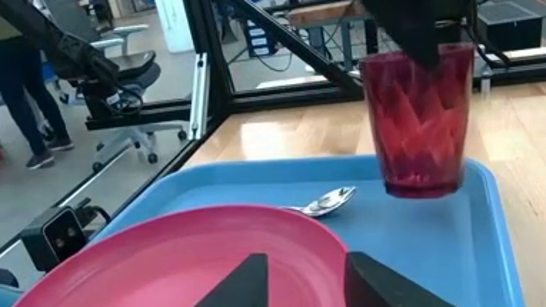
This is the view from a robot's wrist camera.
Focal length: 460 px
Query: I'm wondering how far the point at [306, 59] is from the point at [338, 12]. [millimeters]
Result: 1317
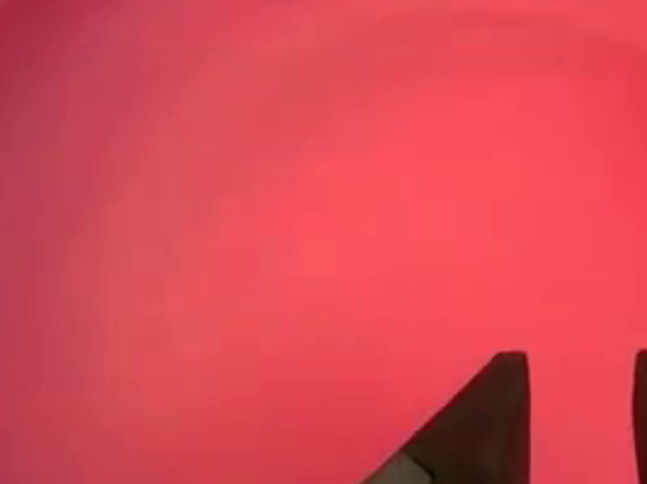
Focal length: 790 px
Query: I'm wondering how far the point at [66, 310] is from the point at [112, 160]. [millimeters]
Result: 33
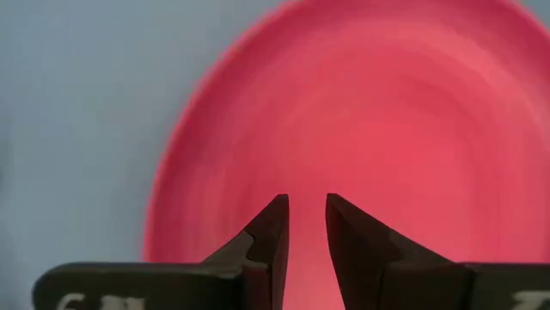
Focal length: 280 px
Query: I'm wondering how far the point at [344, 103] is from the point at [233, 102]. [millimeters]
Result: 63
